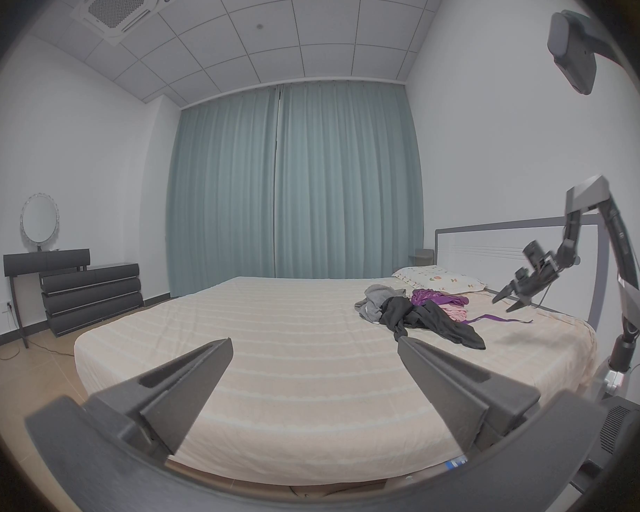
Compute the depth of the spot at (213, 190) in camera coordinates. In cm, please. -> 194.9 centimetres
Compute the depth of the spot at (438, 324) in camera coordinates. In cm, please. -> 57.6 centimetres
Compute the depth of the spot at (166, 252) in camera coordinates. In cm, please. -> 205.4 centimetres
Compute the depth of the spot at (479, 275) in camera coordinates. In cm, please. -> 99.9 centimetres
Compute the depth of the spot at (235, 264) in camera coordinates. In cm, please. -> 201.2 centimetres
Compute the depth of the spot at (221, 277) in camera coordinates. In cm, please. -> 204.0 centimetres
